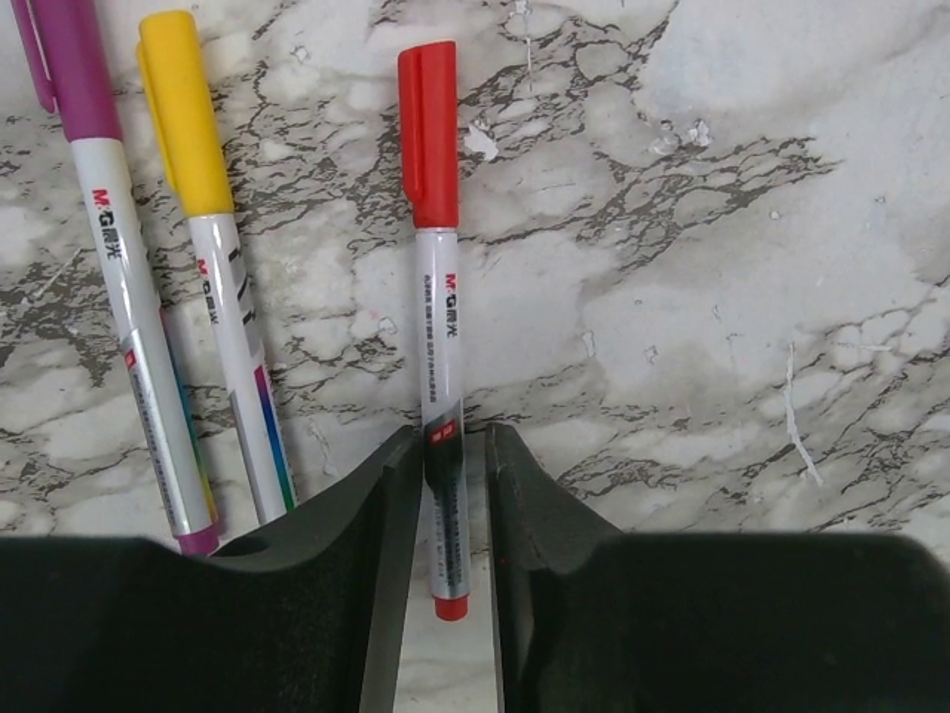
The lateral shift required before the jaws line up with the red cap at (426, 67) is four millimetres left.
